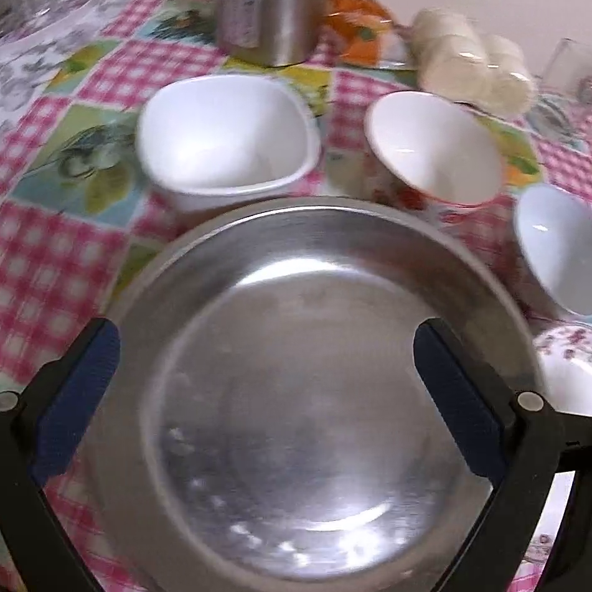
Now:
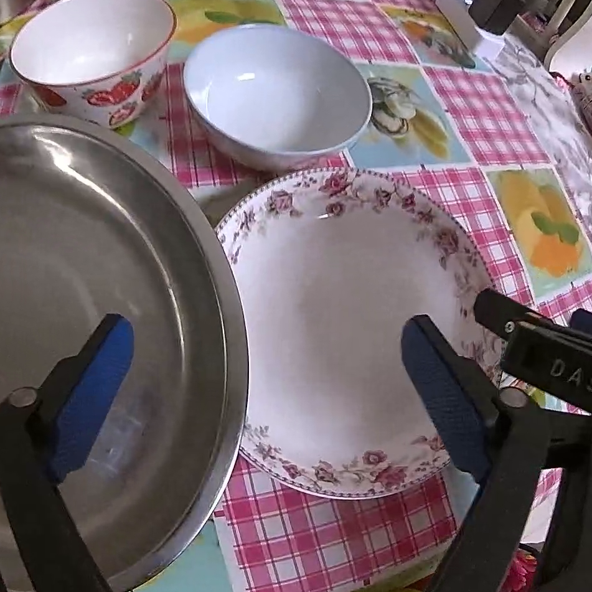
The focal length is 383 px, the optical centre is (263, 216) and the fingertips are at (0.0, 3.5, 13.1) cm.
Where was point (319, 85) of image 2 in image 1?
[578, 249]
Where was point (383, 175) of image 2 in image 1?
out of view
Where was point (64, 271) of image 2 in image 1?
[418, 384]
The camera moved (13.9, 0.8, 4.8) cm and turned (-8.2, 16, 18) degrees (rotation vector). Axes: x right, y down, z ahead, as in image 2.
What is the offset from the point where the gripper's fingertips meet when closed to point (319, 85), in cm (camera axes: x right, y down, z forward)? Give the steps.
Same point in image 1: (578, 249)
Lens distortion: too large to triangulate
Estimated depth ≈ 25.4 cm
Right of the camera ≈ 3.8 cm
Down from the camera ≈ -9.1 cm
Offset = (right, down, depth) - fingertips = (3.8, -9.1, 25.4) - (0.0, 3.5, 13.1) = (3.8, -12.6, 12.3) cm
Between the fingers? no
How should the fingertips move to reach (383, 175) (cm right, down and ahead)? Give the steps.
Same point in image 1: out of view, so can't triangulate
Estimated depth ≈ 22.4 cm
Right of the camera ≈ 7.3 cm
Down from the camera ≈ -2.5 cm
Offset = (right, down, depth) - fingertips = (7.3, -2.5, 22.4) - (0.0, 3.5, 13.1) = (7.3, -6.0, 9.3) cm
Between the fingers? no
